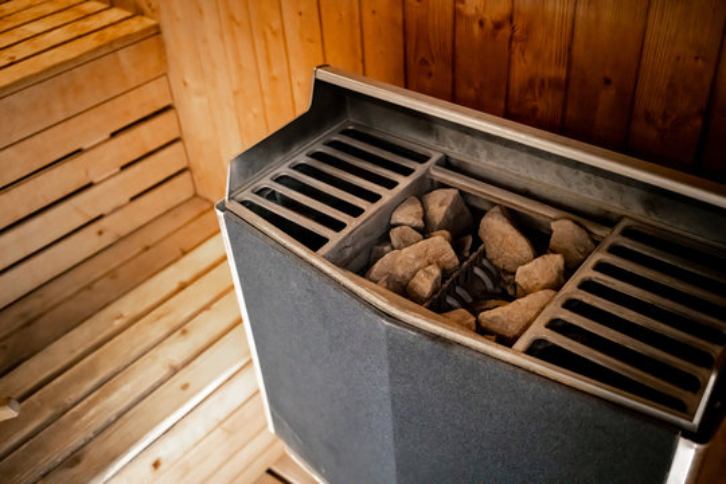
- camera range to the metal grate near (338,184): 123.7 cm
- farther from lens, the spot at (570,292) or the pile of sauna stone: the pile of sauna stone
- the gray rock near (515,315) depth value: 104.0 cm
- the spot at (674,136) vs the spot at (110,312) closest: the spot at (674,136)
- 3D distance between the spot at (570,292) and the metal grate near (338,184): 32.9 cm
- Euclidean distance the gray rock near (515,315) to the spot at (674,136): 25.9 cm
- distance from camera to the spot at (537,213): 112.5 cm
